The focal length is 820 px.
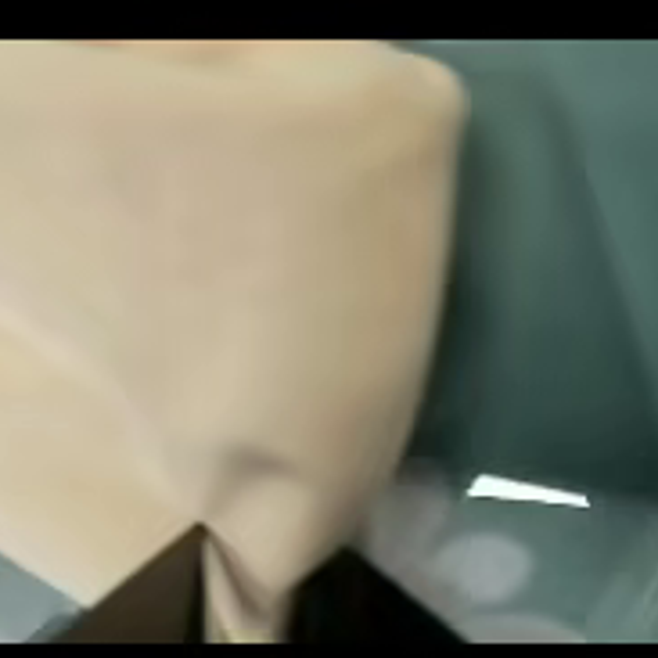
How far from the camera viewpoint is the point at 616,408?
0.130m

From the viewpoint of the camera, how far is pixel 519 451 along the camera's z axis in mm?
144

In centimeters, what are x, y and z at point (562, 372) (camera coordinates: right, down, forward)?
(3.6, 0.7, 13.3)

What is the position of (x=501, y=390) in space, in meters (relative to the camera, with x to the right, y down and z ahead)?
(0.029, 0.010, 0.140)

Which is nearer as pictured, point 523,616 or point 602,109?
point 602,109

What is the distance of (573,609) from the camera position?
6.14 inches

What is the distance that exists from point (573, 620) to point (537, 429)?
44 mm

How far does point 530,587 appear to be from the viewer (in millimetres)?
158

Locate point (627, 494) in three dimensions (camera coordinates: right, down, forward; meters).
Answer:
(0.048, 0.027, 0.136)

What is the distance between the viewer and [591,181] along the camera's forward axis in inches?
4.57

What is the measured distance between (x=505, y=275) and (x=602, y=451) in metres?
0.033

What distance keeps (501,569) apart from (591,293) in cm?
6.3

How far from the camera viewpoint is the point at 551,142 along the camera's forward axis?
117mm

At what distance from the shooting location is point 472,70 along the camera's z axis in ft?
0.391

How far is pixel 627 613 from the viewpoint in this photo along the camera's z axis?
0.487 ft

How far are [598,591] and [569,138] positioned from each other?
0.082 meters

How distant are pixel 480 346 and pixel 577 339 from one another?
0.053 feet

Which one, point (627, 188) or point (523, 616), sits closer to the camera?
point (627, 188)

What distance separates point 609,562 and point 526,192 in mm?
67

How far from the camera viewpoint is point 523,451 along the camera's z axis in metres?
0.144
